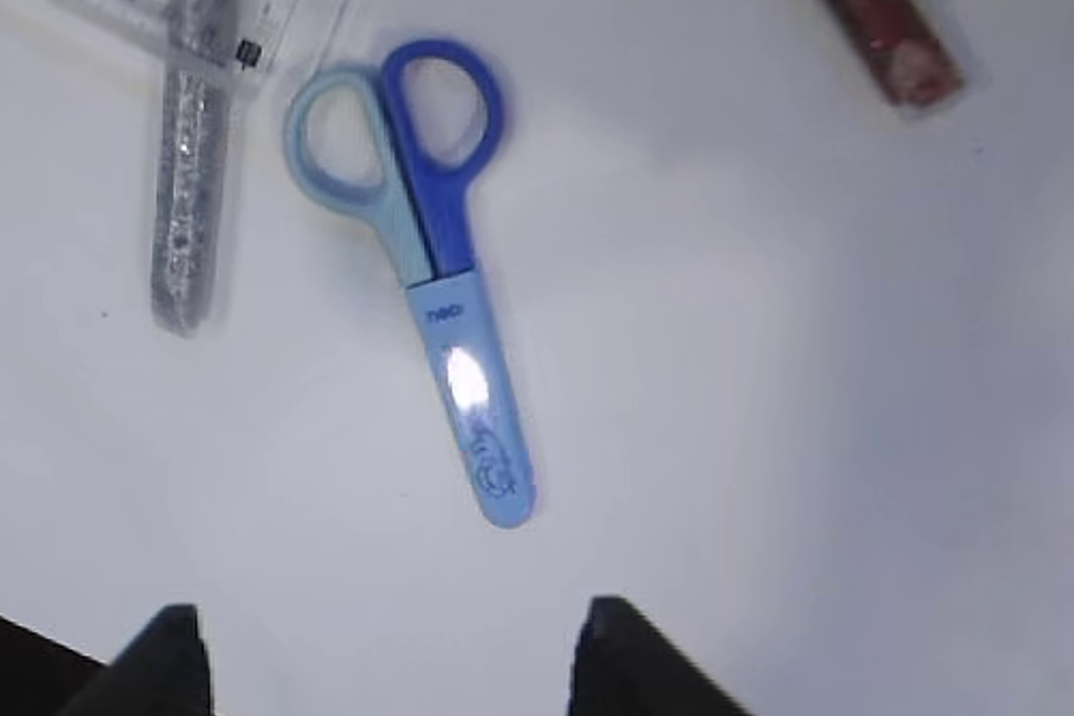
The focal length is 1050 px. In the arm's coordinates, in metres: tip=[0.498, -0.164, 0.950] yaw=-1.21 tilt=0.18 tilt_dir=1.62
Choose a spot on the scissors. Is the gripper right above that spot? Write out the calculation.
Scissors: pixel (416, 204)
Going straight down, the gripper lands at: (476, 297)
Offset right in the picture ≈ -0.015 m
Offset up in the picture ≈ 0.022 m
Picture right, in the arm's axes = (cos(yaw), sin(yaw)) = (cos(-1.21), sin(-1.21)) = (0.353, -0.936)
Picture up, in the arm's axes = (-sin(yaw), cos(yaw)) = (0.936, 0.353)
Move = offset right · picture right + offset up · picture up = -0.015 · (0.353, -0.936) + 0.022 · (0.936, 0.353) = (0.015, 0.022) m
Target = tip + move = (0.498, -0.164) + (0.015, 0.022) = (0.513, -0.142) m
Length of the move = √(0.015² + 0.022²) = 0.027 m
Lined up (within 0.02 m)? 0.027 ≥ 0.02, so no
